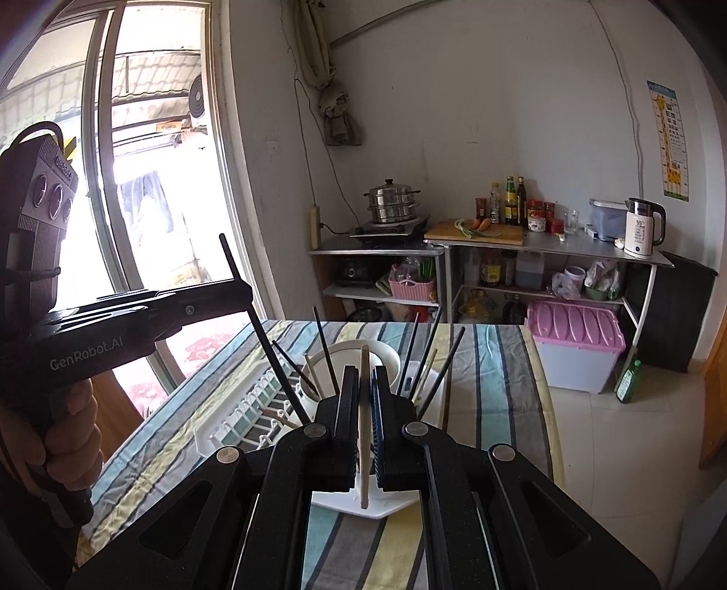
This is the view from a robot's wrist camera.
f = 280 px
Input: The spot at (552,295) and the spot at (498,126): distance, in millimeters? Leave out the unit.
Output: 938
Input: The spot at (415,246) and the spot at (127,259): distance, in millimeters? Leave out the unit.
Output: 1218
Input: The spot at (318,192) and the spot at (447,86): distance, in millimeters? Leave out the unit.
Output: 976
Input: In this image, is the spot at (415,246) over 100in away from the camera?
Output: No.
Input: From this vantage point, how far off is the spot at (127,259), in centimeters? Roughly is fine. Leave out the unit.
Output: 78
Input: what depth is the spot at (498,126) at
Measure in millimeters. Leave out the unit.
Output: 1126
